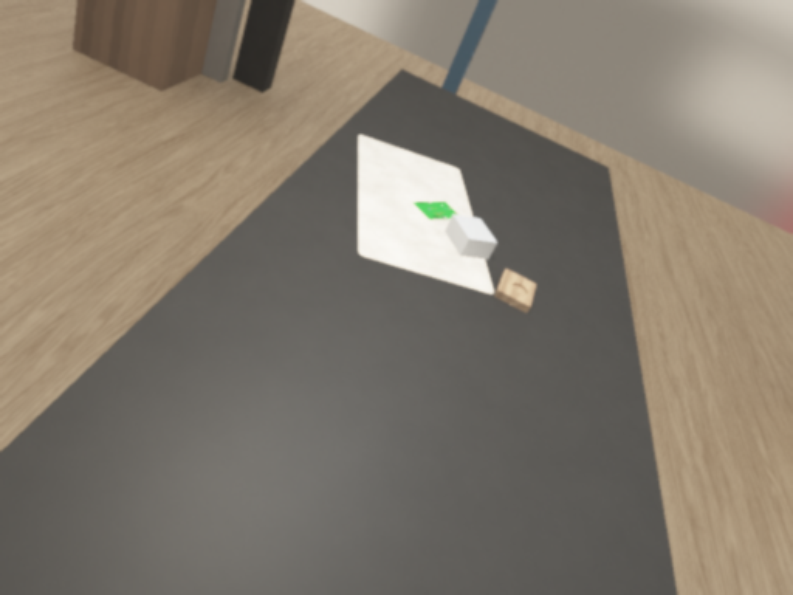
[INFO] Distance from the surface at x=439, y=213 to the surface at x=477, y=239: 5.2 inches
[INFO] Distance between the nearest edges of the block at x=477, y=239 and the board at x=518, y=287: 1.5 inches
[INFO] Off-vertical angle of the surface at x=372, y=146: 89°
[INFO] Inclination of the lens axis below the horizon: 33°
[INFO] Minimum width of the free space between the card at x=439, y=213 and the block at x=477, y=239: 1.4 inches
